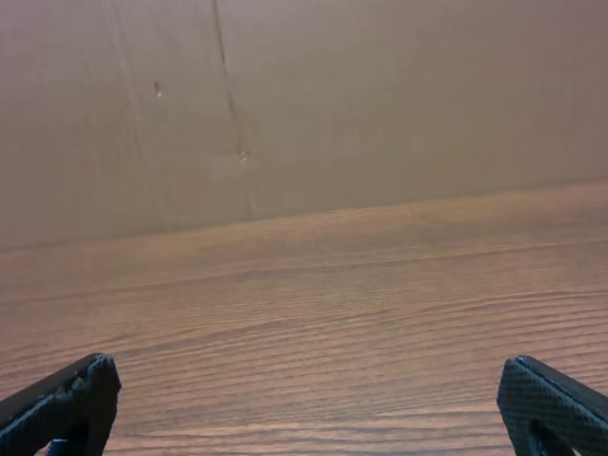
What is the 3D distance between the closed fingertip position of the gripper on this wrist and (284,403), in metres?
0.25

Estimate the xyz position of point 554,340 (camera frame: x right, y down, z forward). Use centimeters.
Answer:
(20.8, 9.3, 33.7)

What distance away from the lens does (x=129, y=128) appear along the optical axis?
0.60m

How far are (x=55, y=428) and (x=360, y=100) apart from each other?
565 millimetres

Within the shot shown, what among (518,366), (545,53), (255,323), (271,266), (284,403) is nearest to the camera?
(518,366)

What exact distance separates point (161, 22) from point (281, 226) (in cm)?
32.2

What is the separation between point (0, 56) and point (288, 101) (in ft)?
1.31

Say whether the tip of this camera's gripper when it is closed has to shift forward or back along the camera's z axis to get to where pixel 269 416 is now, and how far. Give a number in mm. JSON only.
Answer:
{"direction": "forward", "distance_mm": 216}

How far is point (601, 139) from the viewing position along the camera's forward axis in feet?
1.95

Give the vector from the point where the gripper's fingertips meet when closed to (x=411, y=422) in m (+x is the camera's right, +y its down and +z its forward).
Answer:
(0.075, 0.103, 0.194)

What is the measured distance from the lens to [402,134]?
1.963 ft

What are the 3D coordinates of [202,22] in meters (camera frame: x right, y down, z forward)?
(-0.136, -0.274, 0.545)

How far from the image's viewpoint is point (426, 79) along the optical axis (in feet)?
1.86

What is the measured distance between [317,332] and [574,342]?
21.7 cm

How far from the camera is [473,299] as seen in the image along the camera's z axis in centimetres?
40.1

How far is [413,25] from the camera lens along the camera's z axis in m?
0.54

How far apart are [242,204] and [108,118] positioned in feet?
0.75

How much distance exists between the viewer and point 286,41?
552 mm

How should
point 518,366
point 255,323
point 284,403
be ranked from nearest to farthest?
point 518,366 < point 284,403 < point 255,323

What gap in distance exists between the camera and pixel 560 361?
1.042 ft

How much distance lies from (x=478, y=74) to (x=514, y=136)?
0.357 ft

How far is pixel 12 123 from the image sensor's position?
600 millimetres

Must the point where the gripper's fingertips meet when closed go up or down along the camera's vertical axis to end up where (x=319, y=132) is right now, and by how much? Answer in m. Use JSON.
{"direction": "up", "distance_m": 0.174}

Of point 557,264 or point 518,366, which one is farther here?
point 557,264

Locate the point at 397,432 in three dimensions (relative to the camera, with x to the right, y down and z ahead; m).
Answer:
(0.065, 0.142, 0.283)

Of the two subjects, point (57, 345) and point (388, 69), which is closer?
point (57, 345)
